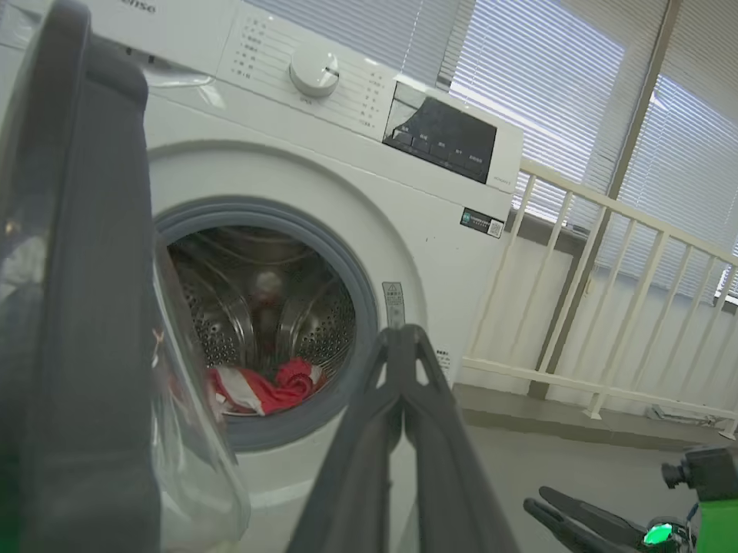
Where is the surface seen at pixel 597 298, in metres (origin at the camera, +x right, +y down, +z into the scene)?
(0.971, 0.097, 1.496)

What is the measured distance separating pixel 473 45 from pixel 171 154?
1285 millimetres

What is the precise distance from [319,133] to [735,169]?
2171mm

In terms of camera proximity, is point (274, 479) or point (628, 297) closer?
point (274, 479)

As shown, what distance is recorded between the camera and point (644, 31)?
138.3 centimetres

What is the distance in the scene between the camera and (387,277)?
49.9 cm

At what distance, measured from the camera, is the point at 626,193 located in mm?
1496

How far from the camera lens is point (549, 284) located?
1.48m

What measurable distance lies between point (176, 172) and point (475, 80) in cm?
125.9

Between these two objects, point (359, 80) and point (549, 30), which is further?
point (549, 30)

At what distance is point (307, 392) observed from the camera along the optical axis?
1.846 feet

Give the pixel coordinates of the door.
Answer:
(75, 308)

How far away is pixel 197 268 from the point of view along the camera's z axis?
699mm

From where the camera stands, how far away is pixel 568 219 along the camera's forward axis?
142.1 centimetres

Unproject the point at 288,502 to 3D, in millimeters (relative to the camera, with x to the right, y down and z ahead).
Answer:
(-107, 305, 519)

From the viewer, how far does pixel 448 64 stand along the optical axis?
1274 mm

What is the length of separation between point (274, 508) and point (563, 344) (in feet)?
4.52

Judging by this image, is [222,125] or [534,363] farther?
[534,363]

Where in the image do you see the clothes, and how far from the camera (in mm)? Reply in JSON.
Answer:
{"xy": [267, 388], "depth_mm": 583}

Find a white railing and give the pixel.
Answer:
[613,308]
